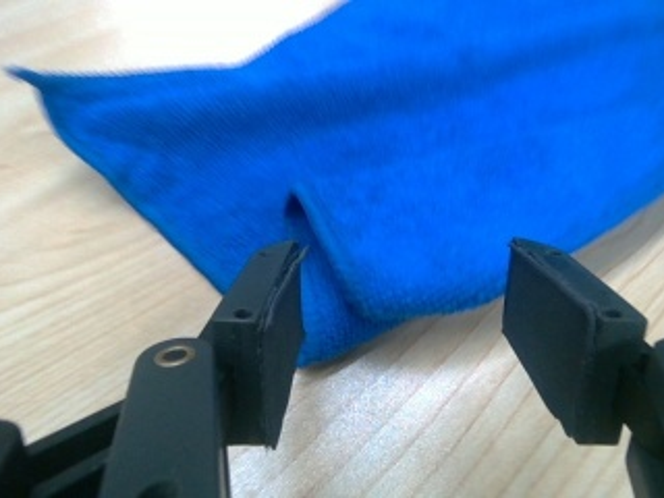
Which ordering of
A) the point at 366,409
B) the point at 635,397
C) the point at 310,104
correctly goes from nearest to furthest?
1. the point at 635,397
2. the point at 366,409
3. the point at 310,104

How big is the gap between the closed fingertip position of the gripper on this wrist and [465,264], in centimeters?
4.1

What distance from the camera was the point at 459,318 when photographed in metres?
0.144

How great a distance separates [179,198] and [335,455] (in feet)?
0.348

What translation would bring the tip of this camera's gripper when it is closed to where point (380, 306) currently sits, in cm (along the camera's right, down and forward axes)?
(-0.1, 1.1, 2.6)

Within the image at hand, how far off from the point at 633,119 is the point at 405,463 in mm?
174

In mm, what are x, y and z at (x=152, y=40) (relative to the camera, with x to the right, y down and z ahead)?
(-91, -107, 233)

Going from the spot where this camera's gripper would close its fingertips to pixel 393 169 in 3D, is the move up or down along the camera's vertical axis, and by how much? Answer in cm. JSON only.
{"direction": "up", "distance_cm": 3.8}

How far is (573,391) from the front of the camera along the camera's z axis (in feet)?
0.237

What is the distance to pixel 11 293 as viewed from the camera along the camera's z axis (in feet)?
0.503

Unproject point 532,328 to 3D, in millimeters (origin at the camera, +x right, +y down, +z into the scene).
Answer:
(40, 16, 87)

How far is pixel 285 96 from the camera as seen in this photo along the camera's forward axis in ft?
0.593

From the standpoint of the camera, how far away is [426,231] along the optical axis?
157 millimetres

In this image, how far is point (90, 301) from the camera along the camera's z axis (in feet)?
0.496

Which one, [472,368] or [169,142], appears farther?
[169,142]

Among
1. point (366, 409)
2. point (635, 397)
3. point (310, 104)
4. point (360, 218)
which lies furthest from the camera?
point (310, 104)

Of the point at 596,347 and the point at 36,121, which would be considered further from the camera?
the point at 36,121

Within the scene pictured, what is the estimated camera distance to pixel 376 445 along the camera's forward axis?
0.125 meters

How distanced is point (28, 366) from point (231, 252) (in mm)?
69

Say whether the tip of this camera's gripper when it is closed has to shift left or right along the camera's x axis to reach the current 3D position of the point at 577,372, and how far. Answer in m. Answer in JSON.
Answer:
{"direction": "right", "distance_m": 0.023}

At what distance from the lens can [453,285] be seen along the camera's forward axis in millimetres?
142

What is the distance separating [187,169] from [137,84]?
0.150ft

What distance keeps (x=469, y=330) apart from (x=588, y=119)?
0.381ft

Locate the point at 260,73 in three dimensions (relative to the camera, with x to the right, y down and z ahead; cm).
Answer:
(-3.0, -7.3, 18.9)

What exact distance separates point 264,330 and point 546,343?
0.051 metres

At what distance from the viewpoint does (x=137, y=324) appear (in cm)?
14.6

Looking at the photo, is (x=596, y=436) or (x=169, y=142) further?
(x=169, y=142)
